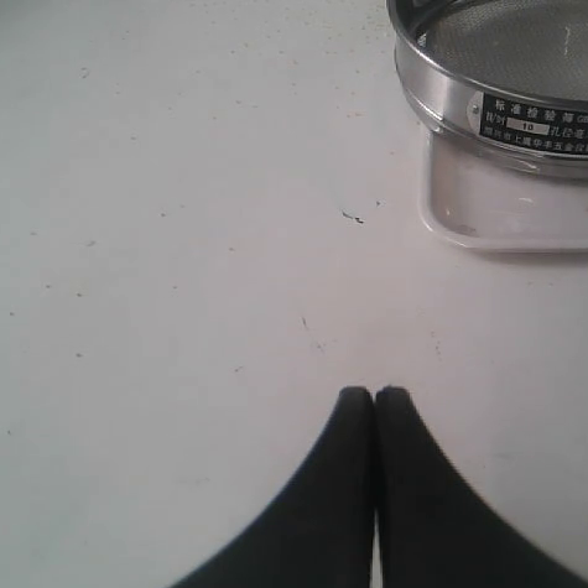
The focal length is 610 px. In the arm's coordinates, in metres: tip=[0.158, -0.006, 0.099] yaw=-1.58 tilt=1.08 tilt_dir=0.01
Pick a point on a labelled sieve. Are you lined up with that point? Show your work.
Labelled sieve: pixel (563, 124)
Spot straight below the gripper: (384, 581)
Error right in the picture ≈ 0.070 m
Error up in the picture ≈ 0.133 m
Picture right, in the arm's axes = (cos(yaw), sin(yaw)) = (cos(-1.58), sin(-1.58)) = (-0.009, -1.000)
Picture up, in the arm's axes = (-sin(yaw), cos(yaw)) = (1.000, -0.009)
Move = error right * picture right + error up * picture up = 0.070 * (-0.009, -1.000) + 0.133 * (1.000, -0.009) = (0.132, -0.071) m
Target = tip + move = (0.158, -0.006) + (0.132, -0.071) = (0.290, -0.077) m
Distance to move = sqrt(0.132^2 + (-0.071)^2) = 0.150 m
Lined up (within 0.02 m)? 0.150 >= 0.02, so no
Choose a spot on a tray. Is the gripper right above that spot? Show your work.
Tray: pixel (565, 222)
Spot straight below the gripper: (384, 581)
Error right in the picture ≈ 0.092 m
Error up in the picture ≈ 0.160 m
Picture right, in the arm's axes = (cos(yaw), sin(yaw)) = (cos(-1.58), sin(-1.58)) = (-0.009, -1.000)
Picture up, in the arm's axes = (-sin(yaw), cos(yaw)) = (1.000, -0.009)
Move = error right * picture right + error up * picture up = 0.092 * (-0.009, -1.000) + 0.160 * (1.000, -0.009) = (0.159, -0.093) m
Target = tip + move = (0.158, -0.006) + (0.159, -0.093) = (0.317, -0.099) m
Distance to move = sqrt(0.159^2 + (-0.093)^2) = 0.184 m
Lined up (within 0.02 m)? 0.184 >= 0.02, so no
